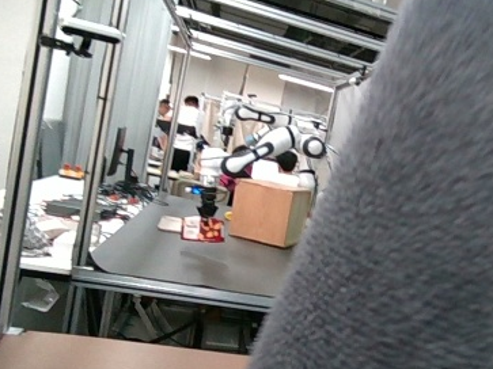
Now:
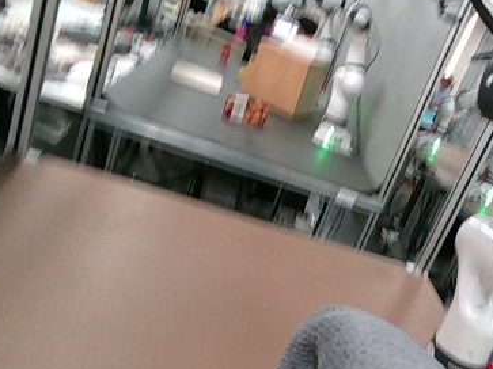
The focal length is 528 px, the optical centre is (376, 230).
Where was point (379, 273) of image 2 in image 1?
out of view
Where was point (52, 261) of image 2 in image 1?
out of view
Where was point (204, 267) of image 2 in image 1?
out of view
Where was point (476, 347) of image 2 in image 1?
out of view
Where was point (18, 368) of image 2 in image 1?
out of view
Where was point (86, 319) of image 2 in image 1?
out of view
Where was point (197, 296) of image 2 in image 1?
out of view
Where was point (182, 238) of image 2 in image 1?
out of view
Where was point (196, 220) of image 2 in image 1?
out of view
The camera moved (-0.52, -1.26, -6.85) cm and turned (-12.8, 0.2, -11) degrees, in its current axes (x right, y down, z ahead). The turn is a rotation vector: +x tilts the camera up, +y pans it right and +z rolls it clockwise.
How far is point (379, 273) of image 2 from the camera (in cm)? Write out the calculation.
Same point in image 1: out of view, so can't triangulate
Estimated depth ≈ 161.2 cm
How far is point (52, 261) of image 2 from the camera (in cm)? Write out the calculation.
Same point in image 1: out of view, so can't triangulate
Estimated depth ≈ 100.1 cm
